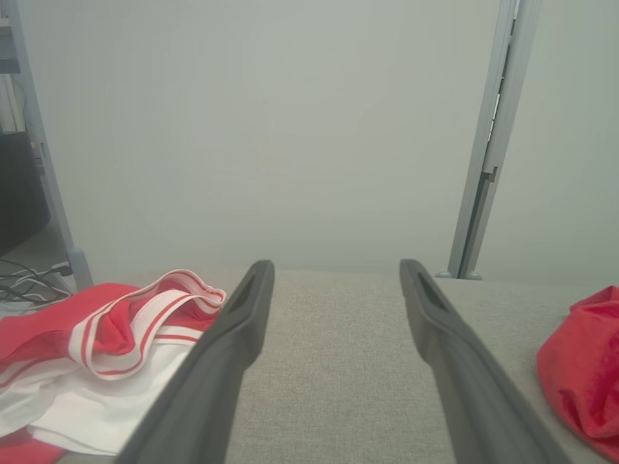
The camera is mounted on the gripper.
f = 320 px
Compute the depth of the spot at pixel [480, 162] in camera coordinates. [centimeters]

approximately 64.6 cm

Compute the depth of the spot at pixel [54, 291] in camera coordinates. [centimeters]

approximately 103.7 cm

Compute the depth of the spot at pixel [363, 212] in camera coordinates. [centimeters]

approximately 70.9 cm

Compute the depth of the spot at pixel [125, 82] in camera coordinates. [centimeters]

approximately 67.1 cm

Compute the depth of the spot at pixel [488, 198] in camera coordinates. [centimeters]

approximately 67.0 cm

Compute the depth of the spot at pixel [359, 372] in camera coordinates. [centimeters]

approximately 27.4 cm

